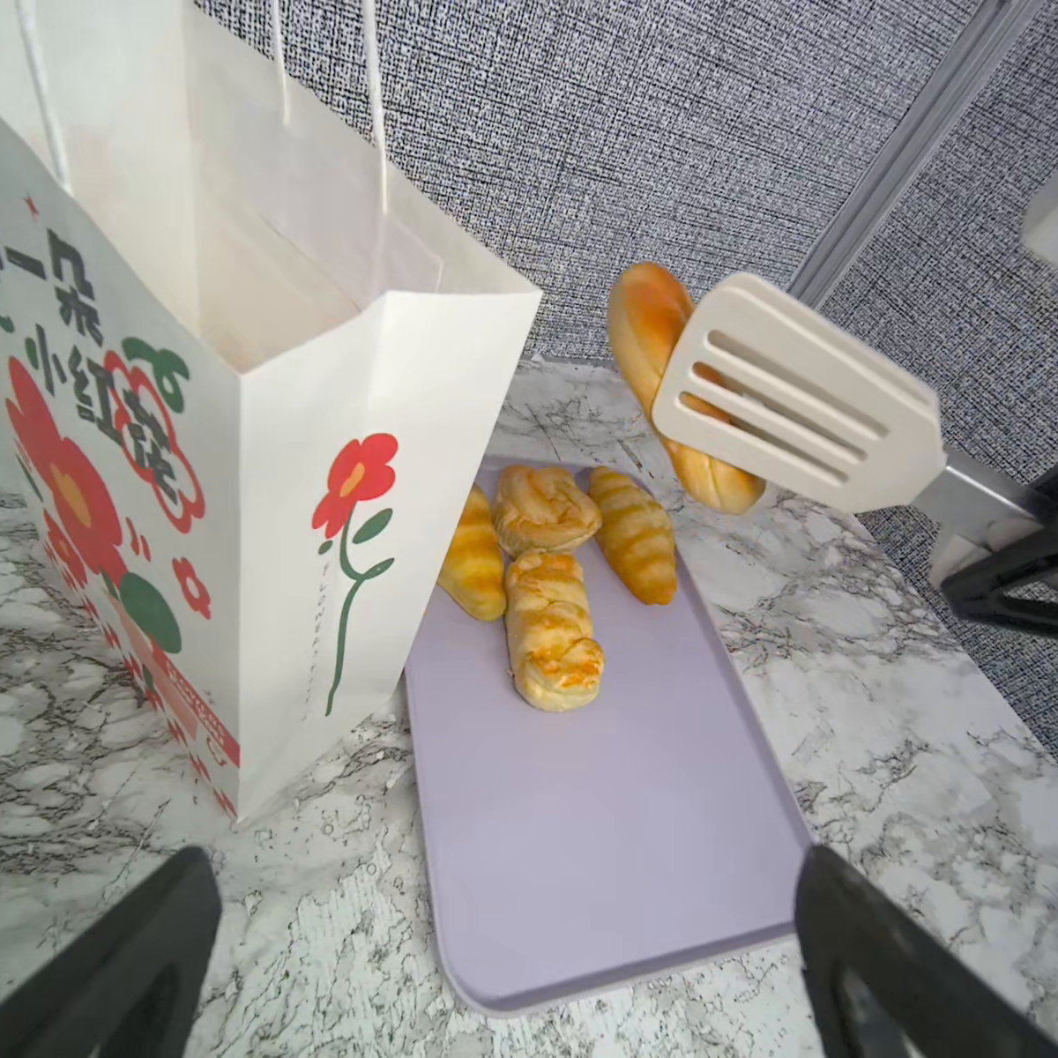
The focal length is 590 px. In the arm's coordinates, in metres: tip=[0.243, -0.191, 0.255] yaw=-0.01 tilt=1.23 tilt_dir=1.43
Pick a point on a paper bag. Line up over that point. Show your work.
Paper bag: pixel (425, 367)
Spot straight below the gripper: (313, 1046)
Offset right in the image ≈ -0.020 m (measured parallel to the ground, though from here the point appears right of the landing spot)
Offset up in the image ≈ 0.136 m
Image right, in the arm's axes = (cos(yaw), sin(yaw)) = (cos(-0.01), sin(-0.01)) = (1.000, -0.010)
Image up, in the arm's axes = (-sin(yaw), cos(yaw)) = (0.010, 1.000)
Move = offset right · image right + offset up · image up = -0.020 · (1.000, -0.010) + 0.136 · (0.010, 1.000) = (-0.019, 0.136) m
Target = tip + move = (0.243, -0.191) + (-0.019, 0.136) = (0.224, -0.055) m
Distance to move = √((-0.019)² + 0.136²) = 0.137 m
Lined up to begin with (within 0.02 m)? 0.137 ≥ 0.02, so no
